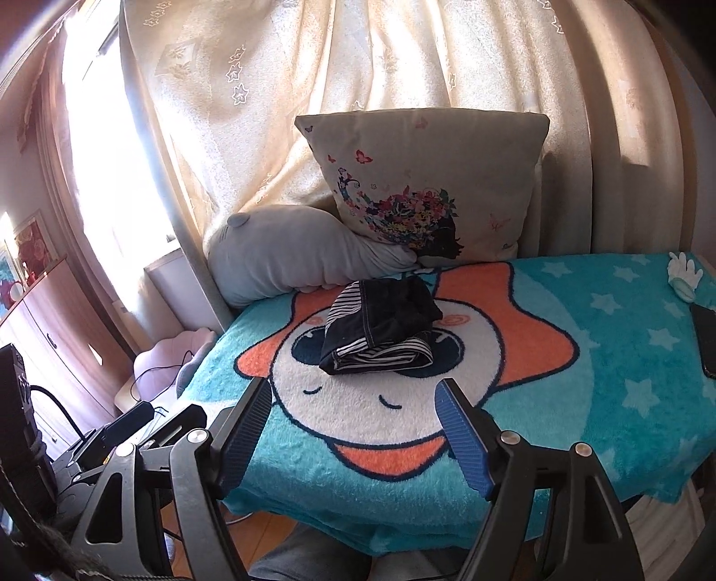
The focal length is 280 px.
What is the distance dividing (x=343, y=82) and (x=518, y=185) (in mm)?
375

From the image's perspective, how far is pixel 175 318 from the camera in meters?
1.103

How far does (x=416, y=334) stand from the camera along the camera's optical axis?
0.346m

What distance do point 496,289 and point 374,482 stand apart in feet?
1.105

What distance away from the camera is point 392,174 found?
36.8cm

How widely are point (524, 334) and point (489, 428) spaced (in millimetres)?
300

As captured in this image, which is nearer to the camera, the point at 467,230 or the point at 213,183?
the point at 467,230

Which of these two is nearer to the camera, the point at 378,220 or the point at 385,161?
the point at 385,161

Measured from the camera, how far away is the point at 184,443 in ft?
0.225

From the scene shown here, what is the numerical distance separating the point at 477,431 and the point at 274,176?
2.060ft

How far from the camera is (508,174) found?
320 mm

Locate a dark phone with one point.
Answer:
[707, 340]

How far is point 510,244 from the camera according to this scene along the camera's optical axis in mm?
439

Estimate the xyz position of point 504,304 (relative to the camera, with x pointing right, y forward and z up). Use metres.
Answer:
(0.229, 0.372, 0.004)

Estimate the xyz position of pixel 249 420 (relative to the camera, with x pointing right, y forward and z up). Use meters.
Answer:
(-0.039, 0.092, -0.043)

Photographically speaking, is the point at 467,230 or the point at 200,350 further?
the point at 200,350

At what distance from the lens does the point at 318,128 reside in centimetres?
36.0

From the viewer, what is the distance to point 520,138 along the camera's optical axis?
10.81 inches

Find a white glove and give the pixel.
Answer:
(683, 273)
